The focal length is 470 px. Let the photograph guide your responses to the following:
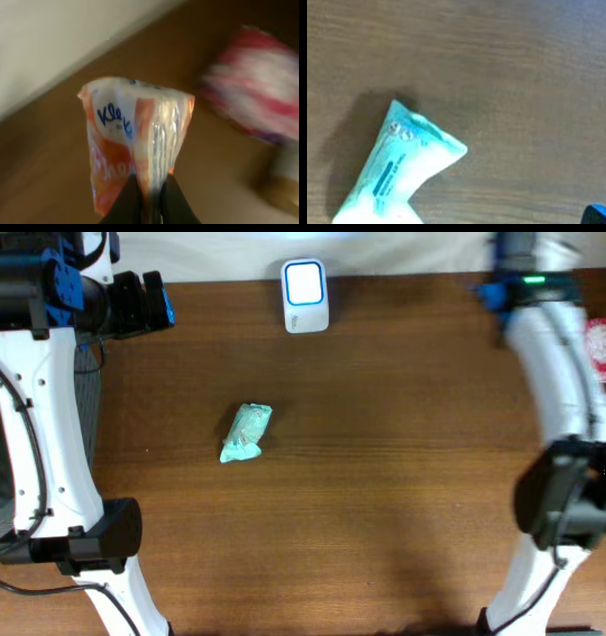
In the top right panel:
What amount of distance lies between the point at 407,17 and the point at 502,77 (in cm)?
11.5

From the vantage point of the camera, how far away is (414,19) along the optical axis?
1.480 feet

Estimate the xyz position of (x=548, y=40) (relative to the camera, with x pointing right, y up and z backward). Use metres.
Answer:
(0.092, 0.075, -0.508)

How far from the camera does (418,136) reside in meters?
0.41

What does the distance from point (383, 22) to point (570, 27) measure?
0.20 metres

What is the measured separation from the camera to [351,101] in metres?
0.43

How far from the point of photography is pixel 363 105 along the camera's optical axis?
1.425 ft

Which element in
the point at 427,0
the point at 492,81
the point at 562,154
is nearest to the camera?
the point at 427,0

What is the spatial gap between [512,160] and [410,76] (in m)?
0.14

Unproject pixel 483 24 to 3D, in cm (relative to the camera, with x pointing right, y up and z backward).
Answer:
(2.6, 8.8, -48.0)

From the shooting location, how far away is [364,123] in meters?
0.43

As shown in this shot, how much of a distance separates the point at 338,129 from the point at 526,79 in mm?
199

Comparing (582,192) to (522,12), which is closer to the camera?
(522,12)

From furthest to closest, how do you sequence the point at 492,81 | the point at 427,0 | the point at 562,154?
the point at 562,154 → the point at 492,81 → the point at 427,0

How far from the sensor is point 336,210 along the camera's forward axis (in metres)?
0.43

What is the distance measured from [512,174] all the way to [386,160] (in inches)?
5.72

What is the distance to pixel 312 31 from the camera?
16.23 inches

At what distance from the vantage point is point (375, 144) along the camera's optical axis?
1.381 feet

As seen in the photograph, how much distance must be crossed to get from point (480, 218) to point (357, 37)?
8.51 inches

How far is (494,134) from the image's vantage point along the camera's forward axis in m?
0.49

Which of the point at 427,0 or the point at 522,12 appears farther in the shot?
the point at 522,12

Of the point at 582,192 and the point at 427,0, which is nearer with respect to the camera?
the point at 427,0

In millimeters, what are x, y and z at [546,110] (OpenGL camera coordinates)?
(89, 3, -510)
